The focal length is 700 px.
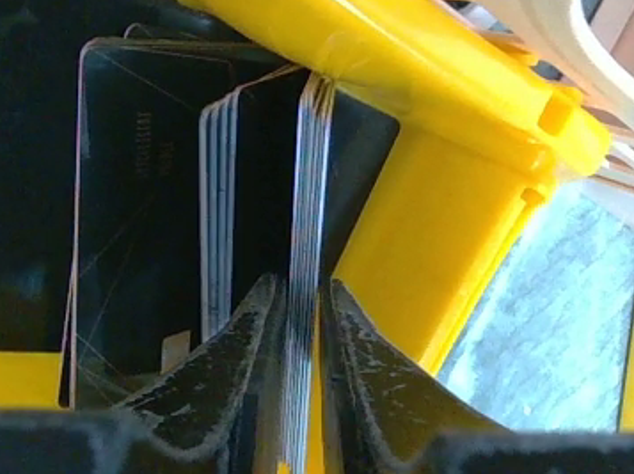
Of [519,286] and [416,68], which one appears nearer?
[416,68]

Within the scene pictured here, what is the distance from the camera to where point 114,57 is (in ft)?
0.428

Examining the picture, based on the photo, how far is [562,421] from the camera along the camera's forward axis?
0.951 feet

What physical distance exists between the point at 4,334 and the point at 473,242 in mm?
110

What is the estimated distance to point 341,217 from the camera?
0.196m

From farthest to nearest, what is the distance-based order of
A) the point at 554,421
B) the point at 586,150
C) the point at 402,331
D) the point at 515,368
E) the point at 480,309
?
the point at 554,421 > the point at 515,368 > the point at 480,309 > the point at 402,331 > the point at 586,150

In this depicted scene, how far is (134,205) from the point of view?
142 millimetres

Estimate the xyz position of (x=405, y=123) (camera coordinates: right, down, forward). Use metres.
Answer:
(0.024, -0.031, 0.185)

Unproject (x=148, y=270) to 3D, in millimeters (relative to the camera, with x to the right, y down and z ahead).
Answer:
(-36, 7, 148)

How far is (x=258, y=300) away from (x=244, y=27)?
0.055 meters

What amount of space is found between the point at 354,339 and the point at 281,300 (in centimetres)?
2.7

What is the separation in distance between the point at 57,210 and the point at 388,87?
0.242 ft

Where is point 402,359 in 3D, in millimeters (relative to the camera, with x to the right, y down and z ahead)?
(12, 18, 102)

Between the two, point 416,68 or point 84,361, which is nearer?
point 416,68

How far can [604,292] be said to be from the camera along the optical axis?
10.82 inches

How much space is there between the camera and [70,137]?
0.140 meters

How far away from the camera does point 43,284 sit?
0.482 ft

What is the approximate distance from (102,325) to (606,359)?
0.219 meters

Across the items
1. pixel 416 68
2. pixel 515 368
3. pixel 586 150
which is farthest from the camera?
pixel 515 368

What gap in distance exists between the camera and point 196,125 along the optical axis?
0.465 feet

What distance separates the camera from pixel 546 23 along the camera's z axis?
10.8cm

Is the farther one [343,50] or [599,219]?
[599,219]

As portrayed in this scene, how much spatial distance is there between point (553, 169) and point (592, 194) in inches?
3.68
